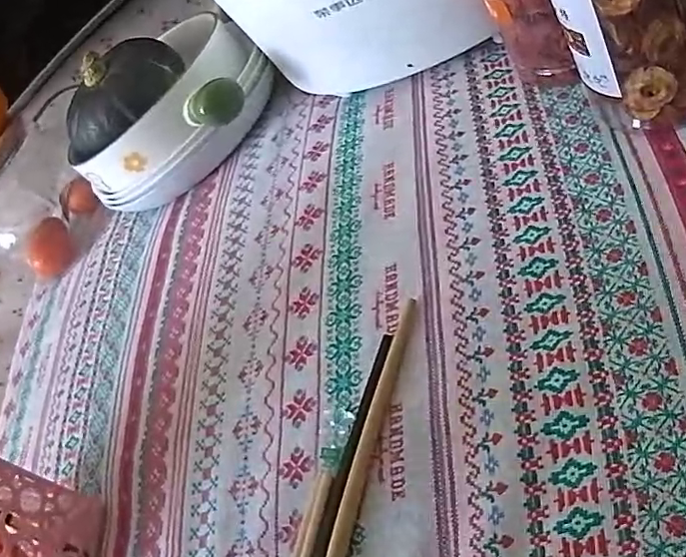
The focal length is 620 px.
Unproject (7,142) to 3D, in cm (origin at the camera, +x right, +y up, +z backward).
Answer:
(-28.2, 12.7, -45.2)

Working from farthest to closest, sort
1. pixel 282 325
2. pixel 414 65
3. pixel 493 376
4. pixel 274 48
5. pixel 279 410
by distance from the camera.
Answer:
pixel 274 48
pixel 414 65
pixel 282 325
pixel 279 410
pixel 493 376

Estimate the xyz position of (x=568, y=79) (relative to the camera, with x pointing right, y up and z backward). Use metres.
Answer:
(0.107, 0.107, -0.291)

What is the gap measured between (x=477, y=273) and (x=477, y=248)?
13 millimetres

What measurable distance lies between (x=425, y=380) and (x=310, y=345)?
6.7 centimetres

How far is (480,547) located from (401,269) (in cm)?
13.3

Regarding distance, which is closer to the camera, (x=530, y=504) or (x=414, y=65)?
(x=530, y=504)

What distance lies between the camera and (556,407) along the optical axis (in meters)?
0.198

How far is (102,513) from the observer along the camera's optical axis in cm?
31.4

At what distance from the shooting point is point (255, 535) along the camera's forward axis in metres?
0.243

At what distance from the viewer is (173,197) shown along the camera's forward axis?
1.435 feet

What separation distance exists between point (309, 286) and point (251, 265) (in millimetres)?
54

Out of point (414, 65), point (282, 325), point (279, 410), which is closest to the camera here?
point (279, 410)

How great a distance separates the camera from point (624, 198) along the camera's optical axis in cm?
23.4

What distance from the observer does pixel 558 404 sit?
0.651 feet

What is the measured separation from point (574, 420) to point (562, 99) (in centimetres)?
17.3

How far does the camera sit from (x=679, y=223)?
21.3cm

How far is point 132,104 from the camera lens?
39.9 centimetres

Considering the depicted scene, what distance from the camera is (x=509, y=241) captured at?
254 mm

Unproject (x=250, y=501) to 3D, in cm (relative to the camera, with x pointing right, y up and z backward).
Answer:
(-4.3, -9.4, -25.6)

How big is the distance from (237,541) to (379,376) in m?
0.095

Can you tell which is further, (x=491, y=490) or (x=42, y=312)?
(x=42, y=312)

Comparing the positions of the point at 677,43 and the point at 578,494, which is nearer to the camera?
the point at 578,494
